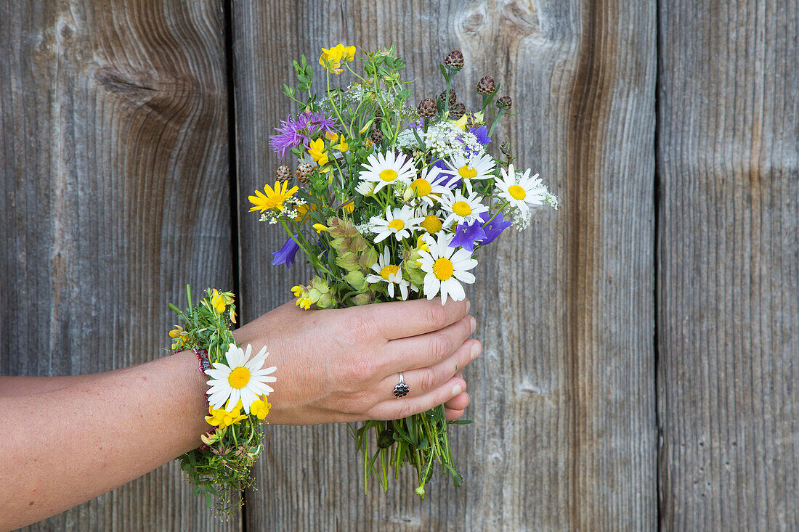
Real size comparison: the flower bracelet @ (224, 399) versus the white daisy @ (239, 379). Which is bigger? Tell me briefly.
The flower bracelet, at its longest.
Need to know how long the purple cornflower @ (298, 131) is before moving on. [cm] Answer in a sentence.
My estimate is 4.7 centimeters.
the bouquet of wildflowers @ (393, 207) broader than 10 centimeters
Yes
Camera distance of the white daisy @ (239, 379), in cm? Tell me briefly.
About 43.7 centimeters.
I'd like the real length of the bouquet of wildflowers @ (393, 207), please. [cm] Tell me briefly.
around 30.6 centimeters
